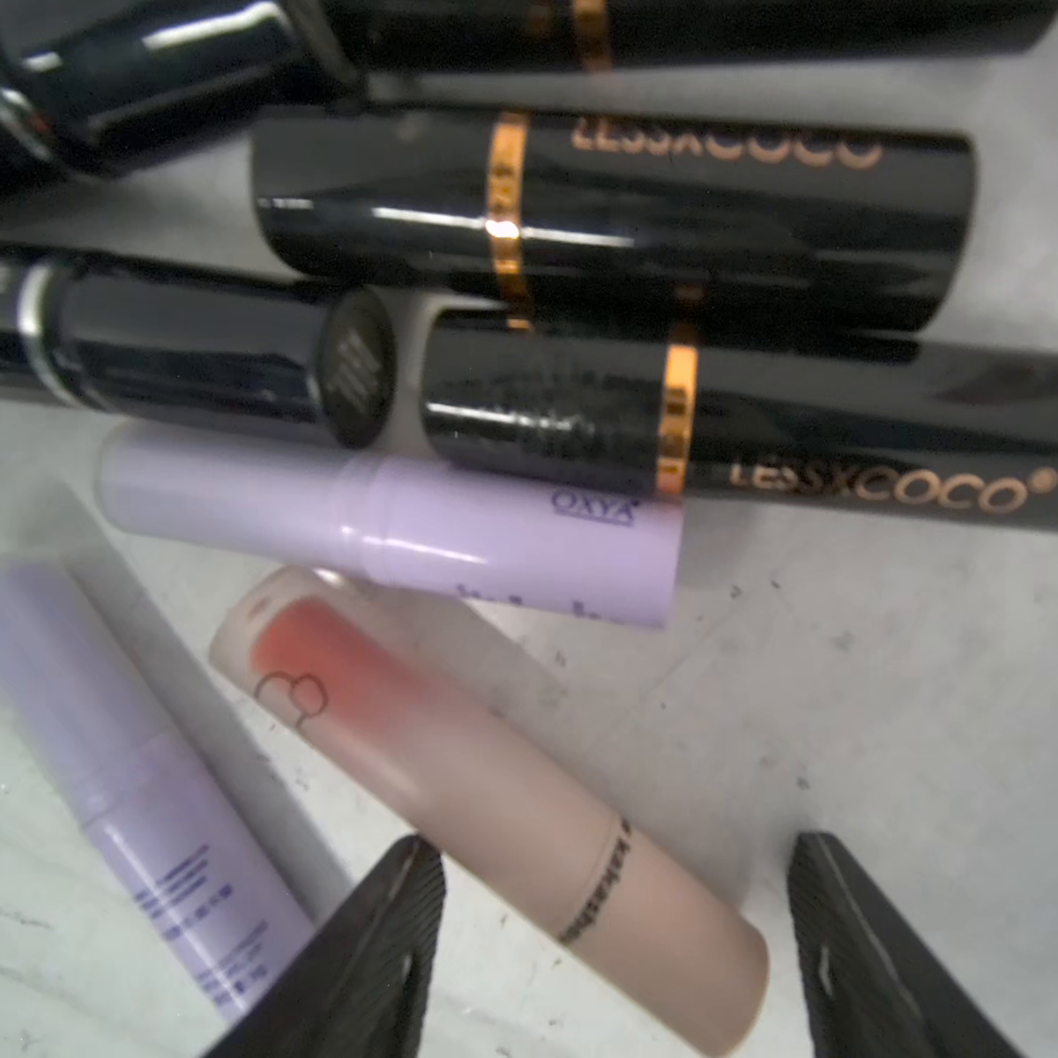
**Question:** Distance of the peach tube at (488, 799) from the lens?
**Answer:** 3.4 inches

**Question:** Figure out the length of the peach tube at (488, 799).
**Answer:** 3.8 inches

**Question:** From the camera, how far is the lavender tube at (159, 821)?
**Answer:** 4.0 inches

